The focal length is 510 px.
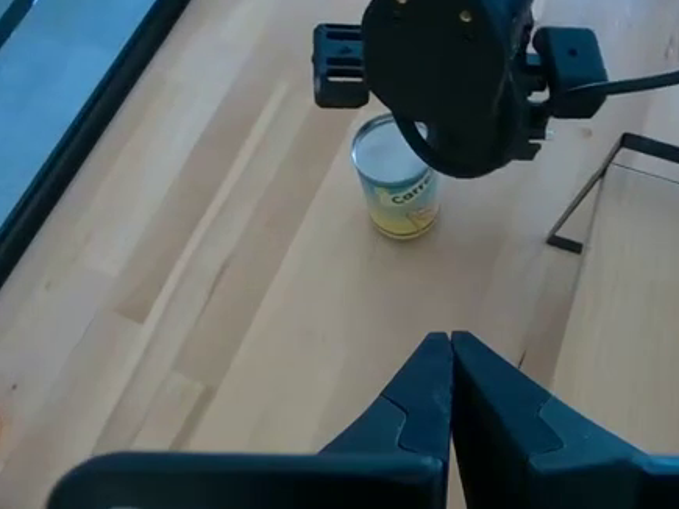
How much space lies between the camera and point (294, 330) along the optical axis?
0.47m

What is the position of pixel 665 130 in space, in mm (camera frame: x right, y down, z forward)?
(335, -128, 485)

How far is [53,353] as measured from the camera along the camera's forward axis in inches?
19.40

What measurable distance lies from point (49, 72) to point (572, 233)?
5.847 feet

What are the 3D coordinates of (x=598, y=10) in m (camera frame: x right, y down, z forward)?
(0.292, -0.276, 0.543)

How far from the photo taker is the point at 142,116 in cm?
56.8

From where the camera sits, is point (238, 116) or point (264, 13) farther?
point (264, 13)

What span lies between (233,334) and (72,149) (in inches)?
10.27

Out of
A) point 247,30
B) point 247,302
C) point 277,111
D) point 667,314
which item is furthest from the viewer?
point 247,30

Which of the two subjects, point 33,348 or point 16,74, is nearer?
point 33,348

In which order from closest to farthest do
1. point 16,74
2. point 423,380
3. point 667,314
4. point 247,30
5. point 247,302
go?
1. point 423,380
2. point 667,314
3. point 247,302
4. point 247,30
5. point 16,74

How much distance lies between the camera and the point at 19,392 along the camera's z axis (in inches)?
19.07

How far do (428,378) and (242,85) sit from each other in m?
0.54

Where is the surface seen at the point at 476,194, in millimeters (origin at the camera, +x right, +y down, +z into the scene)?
(137, -59, 490)

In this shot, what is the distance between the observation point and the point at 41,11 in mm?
1815

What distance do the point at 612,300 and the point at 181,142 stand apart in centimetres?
44.3

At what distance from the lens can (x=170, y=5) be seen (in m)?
0.60

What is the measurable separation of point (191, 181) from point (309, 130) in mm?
131

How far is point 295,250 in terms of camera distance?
1.625 feet

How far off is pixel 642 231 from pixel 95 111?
53.0 centimetres

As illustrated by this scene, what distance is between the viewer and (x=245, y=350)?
470mm

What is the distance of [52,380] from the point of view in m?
0.48

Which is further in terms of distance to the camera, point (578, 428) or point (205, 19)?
point (205, 19)
